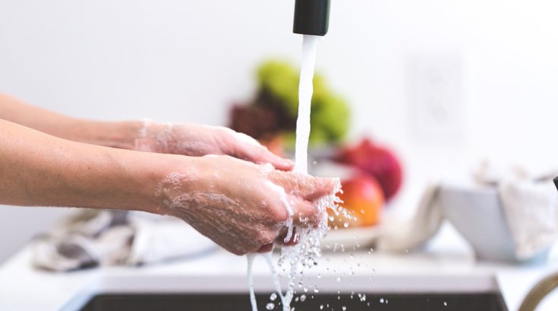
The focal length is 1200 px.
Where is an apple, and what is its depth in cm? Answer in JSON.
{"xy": [375, 164], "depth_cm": 195.0}
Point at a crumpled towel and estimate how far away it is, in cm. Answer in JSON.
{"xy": [116, 240], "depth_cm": 169.2}
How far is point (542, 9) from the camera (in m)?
2.095
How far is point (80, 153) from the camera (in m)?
1.217
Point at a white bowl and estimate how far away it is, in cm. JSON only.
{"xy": [483, 223], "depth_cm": 161.9}
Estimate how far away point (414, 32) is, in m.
2.103
